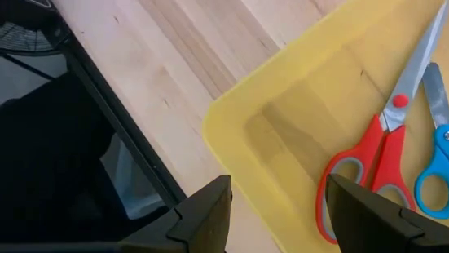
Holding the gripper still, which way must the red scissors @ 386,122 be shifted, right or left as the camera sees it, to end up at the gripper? left
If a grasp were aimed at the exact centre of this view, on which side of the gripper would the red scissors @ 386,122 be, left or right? right
